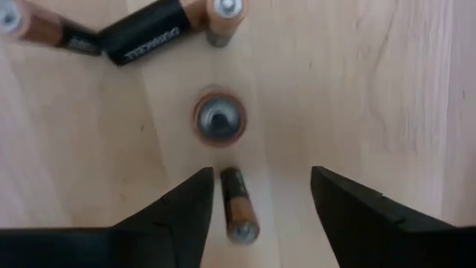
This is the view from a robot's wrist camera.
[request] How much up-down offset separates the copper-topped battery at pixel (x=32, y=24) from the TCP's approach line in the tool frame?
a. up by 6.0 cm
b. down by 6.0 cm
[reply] a.
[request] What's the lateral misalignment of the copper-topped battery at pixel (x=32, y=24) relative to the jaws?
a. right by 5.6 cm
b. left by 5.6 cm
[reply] b.
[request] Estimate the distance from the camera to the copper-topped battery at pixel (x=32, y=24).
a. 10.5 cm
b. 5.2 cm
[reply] b.
